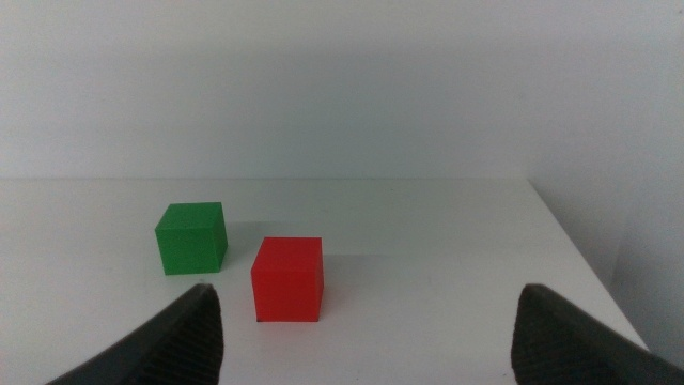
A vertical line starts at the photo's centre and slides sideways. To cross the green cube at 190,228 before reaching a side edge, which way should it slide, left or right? left
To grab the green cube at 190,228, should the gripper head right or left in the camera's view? left
